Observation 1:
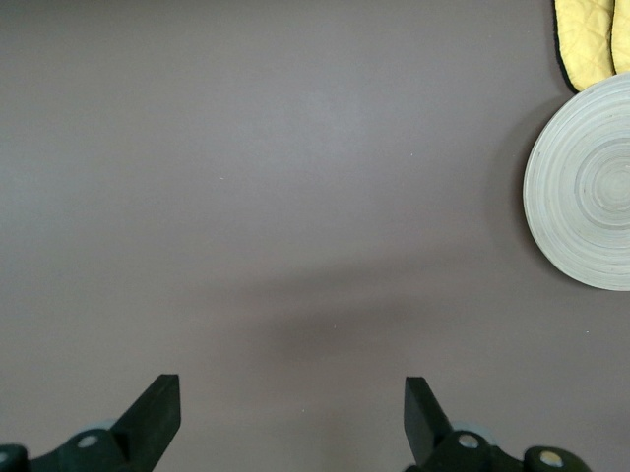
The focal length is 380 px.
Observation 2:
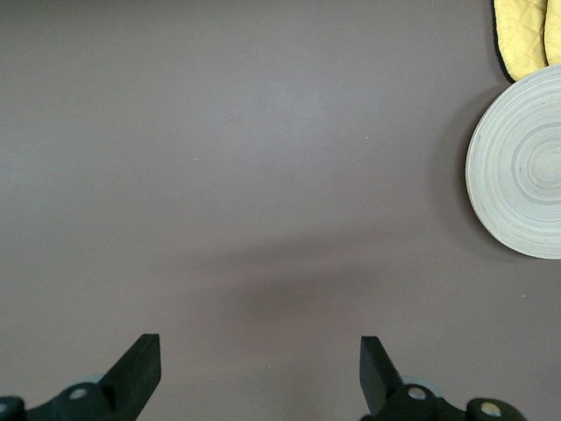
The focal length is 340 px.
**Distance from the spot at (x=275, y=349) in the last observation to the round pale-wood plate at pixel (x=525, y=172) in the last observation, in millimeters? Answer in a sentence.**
The estimated distance from the spot at (x=275, y=349) in the last observation to the round pale-wood plate at pixel (x=525, y=172) in the last observation is 503 mm.

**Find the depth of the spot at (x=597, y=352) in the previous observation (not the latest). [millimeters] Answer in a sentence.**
The z-distance from the camera to the spot at (x=597, y=352) in the previous observation (not the latest) is 579 mm.

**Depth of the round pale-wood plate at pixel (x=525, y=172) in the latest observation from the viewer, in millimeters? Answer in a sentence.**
From where the picture was taken, the round pale-wood plate at pixel (x=525, y=172) in the latest observation is about 530 mm away.

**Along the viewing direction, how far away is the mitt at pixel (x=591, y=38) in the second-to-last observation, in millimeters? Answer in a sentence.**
The distance between the lens and the mitt at pixel (x=591, y=38) in the second-to-last observation is 505 mm.

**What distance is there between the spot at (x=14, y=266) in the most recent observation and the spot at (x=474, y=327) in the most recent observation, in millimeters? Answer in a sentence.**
Going straight from the spot at (x=14, y=266) in the most recent observation to the spot at (x=474, y=327) in the most recent observation covers 809 mm.

